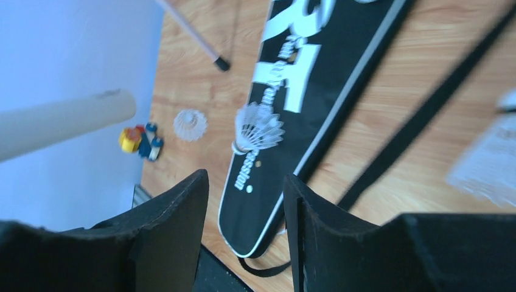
[request] To nest the shuttlecock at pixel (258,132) onto the long white tube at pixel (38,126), which horizontal direction must the shuttlecock move as the camera sees it: right or left?
[reply] left
[request] Should a centred tool travel towards or away from the right side of the frame to grab the long white tube?
[reply] away from
